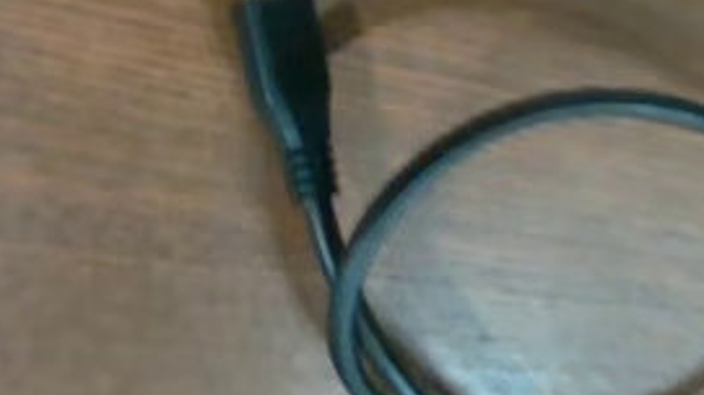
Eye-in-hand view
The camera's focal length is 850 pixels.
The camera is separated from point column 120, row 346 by 17.5 centimeters.
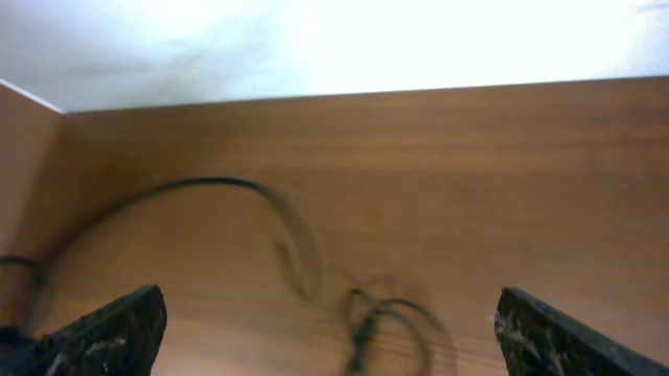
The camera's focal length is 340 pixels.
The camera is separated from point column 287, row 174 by 60.8 centimeters.
